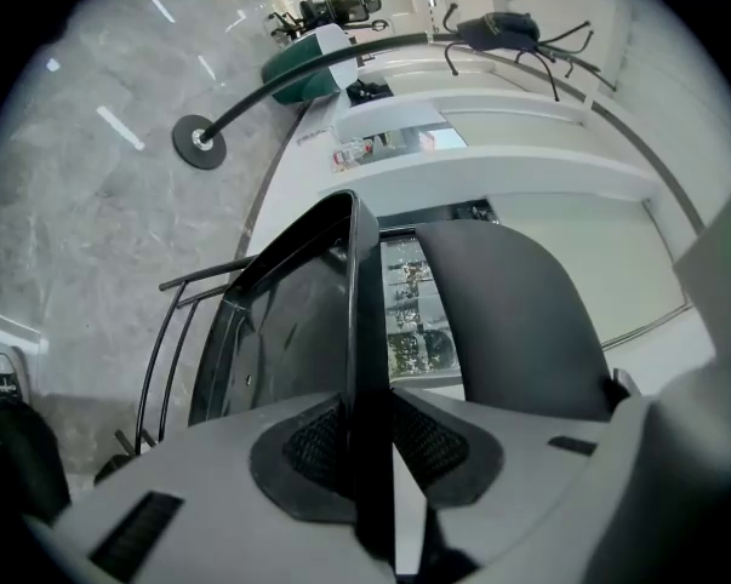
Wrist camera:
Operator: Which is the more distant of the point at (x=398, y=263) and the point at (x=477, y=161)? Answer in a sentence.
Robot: Looking at the point at (x=398, y=263) and the point at (x=477, y=161), the one further back is the point at (x=398, y=263).
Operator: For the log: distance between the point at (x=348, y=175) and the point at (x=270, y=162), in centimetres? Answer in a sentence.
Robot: A string stretched from the point at (x=348, y=175) to the point at (x=270, y=162) would measure 76 cm.
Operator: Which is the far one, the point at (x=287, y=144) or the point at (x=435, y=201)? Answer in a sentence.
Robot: Between the point at (x=287, y=144) and the point at (x=435, y=201), the more distant from the lens is the point at (x=287, y=144).
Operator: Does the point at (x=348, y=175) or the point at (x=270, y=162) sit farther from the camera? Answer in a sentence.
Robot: For the point at (x=348, y=175) versus the point at (x=270, y=162), the deeper object is the point at (x=270, y=162).
